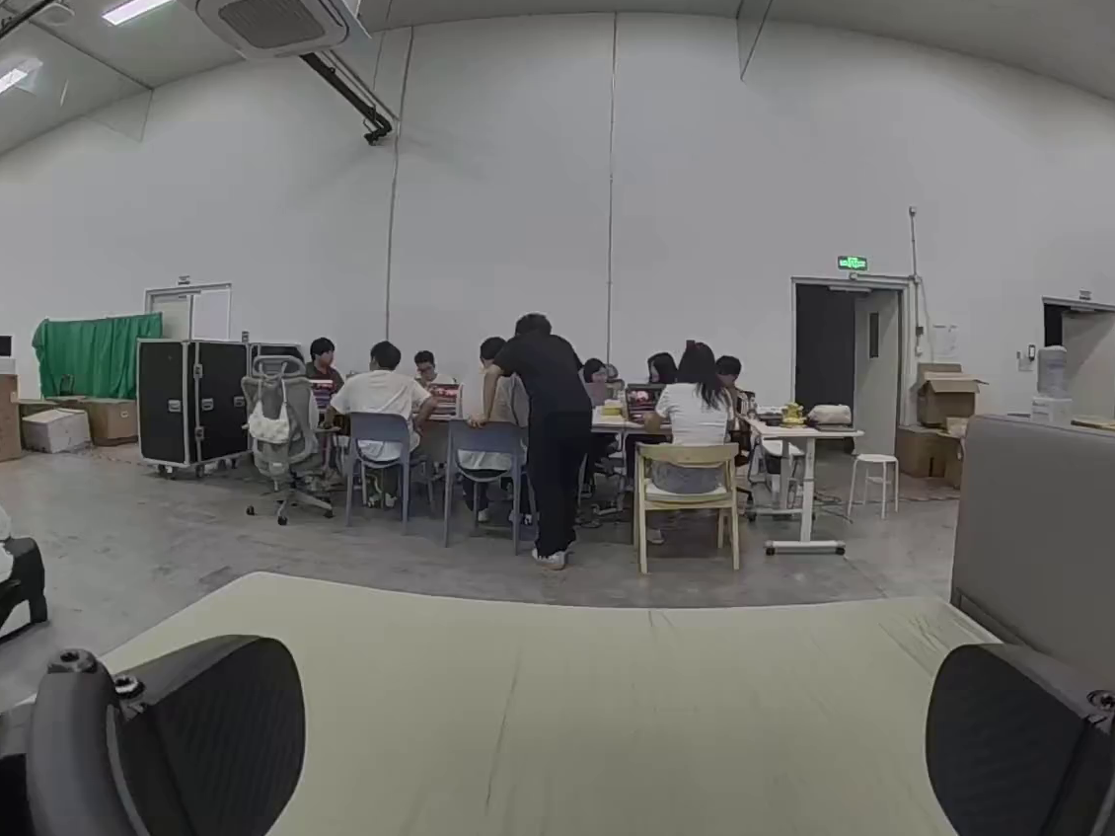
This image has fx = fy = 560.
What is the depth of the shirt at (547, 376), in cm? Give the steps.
Physical size ≈ 52.5 cm
Edge pixels: (520, 335), (571, 412)
Apparent size = √((571 - 520)² + (412 - 335)²) = 92 px
Distance from the camera = focal length × physical size / apparent size = 560 × 52.5 / 92 = 319.6 cm
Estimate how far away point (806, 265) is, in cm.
607.2
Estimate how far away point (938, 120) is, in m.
6.019
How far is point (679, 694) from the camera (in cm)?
95.1
